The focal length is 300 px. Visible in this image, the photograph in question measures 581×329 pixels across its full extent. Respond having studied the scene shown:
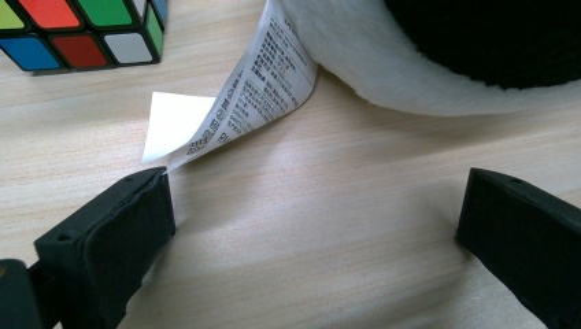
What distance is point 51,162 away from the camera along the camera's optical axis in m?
0.108

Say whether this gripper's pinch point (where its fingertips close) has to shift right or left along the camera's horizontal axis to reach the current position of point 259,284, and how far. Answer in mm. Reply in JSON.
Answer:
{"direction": "left", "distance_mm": 19}

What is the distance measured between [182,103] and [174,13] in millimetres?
59

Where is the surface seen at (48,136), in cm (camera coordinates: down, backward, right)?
(-1.1, -11.3, -9.3)

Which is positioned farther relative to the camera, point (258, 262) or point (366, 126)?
point (366, 126)

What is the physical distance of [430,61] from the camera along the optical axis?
0.237 feet

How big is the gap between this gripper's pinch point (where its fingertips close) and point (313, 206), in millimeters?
15

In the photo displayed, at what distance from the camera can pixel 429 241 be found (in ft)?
0.309

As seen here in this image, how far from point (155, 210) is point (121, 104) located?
6.6 centimetres

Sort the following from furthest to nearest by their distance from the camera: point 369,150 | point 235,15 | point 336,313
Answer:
point 235,15 → point 369,150 → point 336,313

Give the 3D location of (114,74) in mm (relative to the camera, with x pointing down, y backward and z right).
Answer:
(-39, -128, -76)

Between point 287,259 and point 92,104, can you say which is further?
point 92,104

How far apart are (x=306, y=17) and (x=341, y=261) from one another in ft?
0.244

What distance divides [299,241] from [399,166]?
4.5 cm

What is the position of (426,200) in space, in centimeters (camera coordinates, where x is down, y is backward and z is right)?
(1.2, -10.0, 4.6)

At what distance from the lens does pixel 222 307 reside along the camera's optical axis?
86mm

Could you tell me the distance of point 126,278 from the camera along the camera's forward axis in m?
0.064

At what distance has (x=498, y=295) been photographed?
8.7 centimetres

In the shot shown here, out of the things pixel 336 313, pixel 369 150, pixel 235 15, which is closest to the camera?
pixel 336 313

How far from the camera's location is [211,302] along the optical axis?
8.6cm

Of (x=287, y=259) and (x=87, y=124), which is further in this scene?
(x=87, y=124)

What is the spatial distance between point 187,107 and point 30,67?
0.070m

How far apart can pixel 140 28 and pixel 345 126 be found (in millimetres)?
88

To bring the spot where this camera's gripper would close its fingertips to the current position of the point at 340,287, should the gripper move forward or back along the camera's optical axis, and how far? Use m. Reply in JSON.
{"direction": "back", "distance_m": 0.025}

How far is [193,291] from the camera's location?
8.8cm

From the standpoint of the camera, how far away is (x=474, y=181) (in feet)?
0.260

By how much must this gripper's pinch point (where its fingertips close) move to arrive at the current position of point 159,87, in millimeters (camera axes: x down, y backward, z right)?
(-40, -11, -64)
